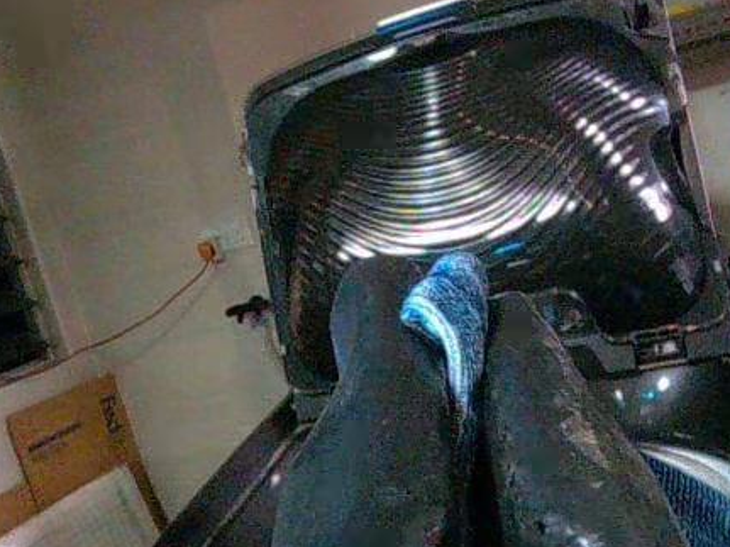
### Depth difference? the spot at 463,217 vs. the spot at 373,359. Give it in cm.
58.8 cm

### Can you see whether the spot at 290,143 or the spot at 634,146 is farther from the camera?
the spot at 290,143

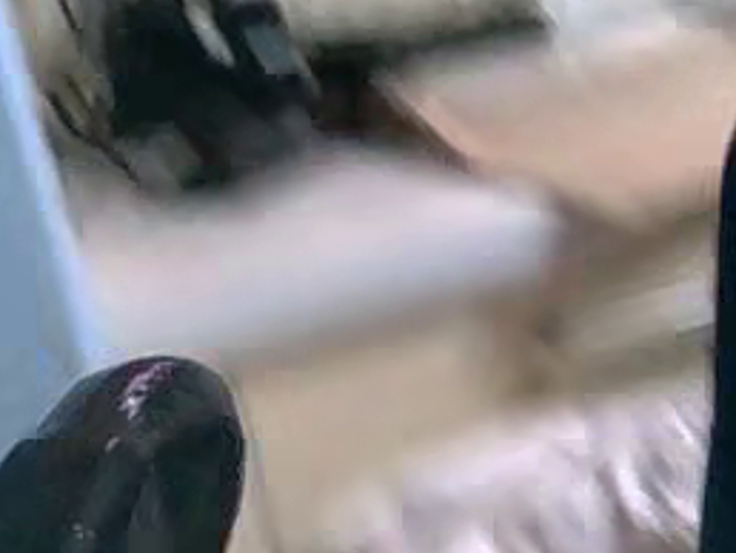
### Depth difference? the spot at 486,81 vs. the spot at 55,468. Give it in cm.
83.9 cm

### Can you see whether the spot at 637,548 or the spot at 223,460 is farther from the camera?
the spot at 637,548

